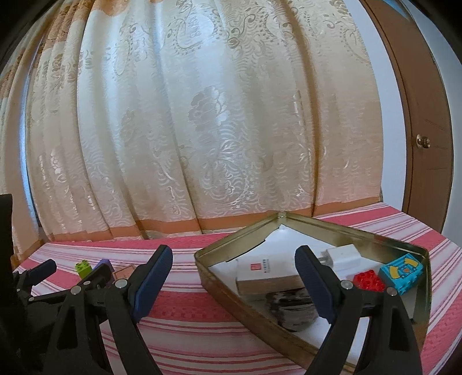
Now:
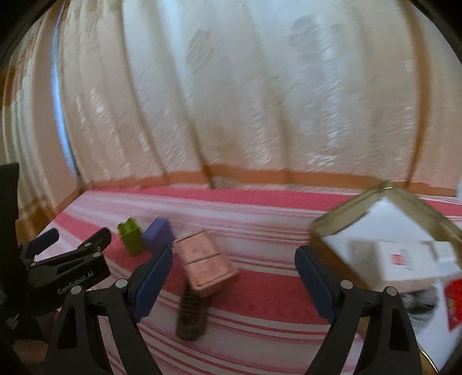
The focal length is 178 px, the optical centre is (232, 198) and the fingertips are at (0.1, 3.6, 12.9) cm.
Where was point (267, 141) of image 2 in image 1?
[177, 198]
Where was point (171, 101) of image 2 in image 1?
[110, 169]
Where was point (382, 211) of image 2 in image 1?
[281, 236]
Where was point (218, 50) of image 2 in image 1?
[140, 127]
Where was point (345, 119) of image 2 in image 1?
[236, 170]
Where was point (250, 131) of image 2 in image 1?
[164, 192]
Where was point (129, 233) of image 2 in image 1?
[84, 269]
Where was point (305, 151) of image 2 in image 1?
[208, 202]
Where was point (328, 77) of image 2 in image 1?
[217, 141]
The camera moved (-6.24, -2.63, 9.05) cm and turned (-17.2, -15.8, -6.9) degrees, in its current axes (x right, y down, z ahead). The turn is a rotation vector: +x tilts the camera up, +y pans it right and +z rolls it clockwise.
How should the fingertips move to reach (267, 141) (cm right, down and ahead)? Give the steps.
Match in image 1: (177, 198)
Lens distortion: too large to triangulate
Estimated depth ≈ 26.9 cm
Right of the camera ≈ 5.5 cm
Down from the camera ≈ -9.2 cm
Offset = (right, down, depth) − fingertips = (5.5, -9.2, 26.9) − (0.1, 3.6, 12.9) = (5.4, -12.8, 14.0) cm
If I closed now, would that point be between the fingertips? no
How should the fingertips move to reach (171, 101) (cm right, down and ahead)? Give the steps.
Match in image 1: (110, 169)
Lens distortion: too large to triangulate
Estimated depth ≈ 25.6 cm
Right of the camera ≈ -10.4 cm
Down from the camera ≈ -16.6 cm
Offset = (right, down, depth) − fingertips = (-10.4, -16.6, 25.6) − (0.1, 3.6, 12.9) = (-10.5, -20.2, 12.7) cm
If I closed now, would that point be between the fingertips? no
